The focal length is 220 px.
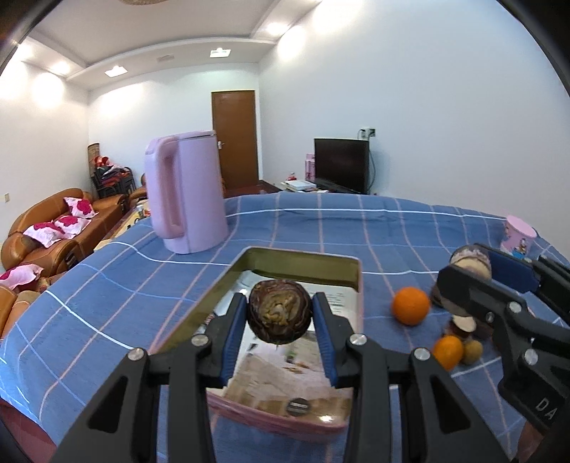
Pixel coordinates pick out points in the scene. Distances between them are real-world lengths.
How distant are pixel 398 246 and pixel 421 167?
3.940 feet

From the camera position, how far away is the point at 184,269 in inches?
12.83

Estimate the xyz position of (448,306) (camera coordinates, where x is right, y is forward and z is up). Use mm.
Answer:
(91, 87, -34)

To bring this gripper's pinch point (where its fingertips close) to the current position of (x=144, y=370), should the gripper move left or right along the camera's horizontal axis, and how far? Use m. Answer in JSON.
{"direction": "left", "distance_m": 0.047}

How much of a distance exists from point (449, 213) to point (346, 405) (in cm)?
47.4

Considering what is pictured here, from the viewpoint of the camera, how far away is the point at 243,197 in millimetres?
490

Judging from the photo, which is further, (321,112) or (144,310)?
(321,112)

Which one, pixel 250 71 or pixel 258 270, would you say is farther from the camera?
pixel 250 71

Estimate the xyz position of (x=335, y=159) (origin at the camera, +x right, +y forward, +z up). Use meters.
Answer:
(0.513, 1.814, 0.754)

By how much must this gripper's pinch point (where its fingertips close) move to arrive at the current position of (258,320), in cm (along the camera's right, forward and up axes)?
(-1.0, -2.4, -0.5)

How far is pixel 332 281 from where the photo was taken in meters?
0.28

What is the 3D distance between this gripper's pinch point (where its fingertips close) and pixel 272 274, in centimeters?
17.1

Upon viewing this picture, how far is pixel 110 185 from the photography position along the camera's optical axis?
2.73 meters

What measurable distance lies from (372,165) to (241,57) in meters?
3.57

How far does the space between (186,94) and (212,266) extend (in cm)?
432.1

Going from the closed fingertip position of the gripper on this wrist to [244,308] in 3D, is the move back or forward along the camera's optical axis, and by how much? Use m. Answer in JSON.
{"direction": "back", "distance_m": 0.018}

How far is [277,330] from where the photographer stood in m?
0.10

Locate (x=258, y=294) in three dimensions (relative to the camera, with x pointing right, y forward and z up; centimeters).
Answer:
(-1.1, 11.5, -2.7)

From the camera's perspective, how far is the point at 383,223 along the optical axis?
1.337ft

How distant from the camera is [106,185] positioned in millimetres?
2704

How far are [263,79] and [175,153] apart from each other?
13.809ft

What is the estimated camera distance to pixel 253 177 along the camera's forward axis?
436.0 cm

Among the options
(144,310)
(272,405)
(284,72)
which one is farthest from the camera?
(284,72)

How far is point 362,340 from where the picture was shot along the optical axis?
0.248 ft

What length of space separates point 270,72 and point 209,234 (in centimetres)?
387.8

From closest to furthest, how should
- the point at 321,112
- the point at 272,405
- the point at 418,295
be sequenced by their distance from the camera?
the point at 272,405, the point at 418,295, the point at 321,112

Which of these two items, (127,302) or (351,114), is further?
(351,114)
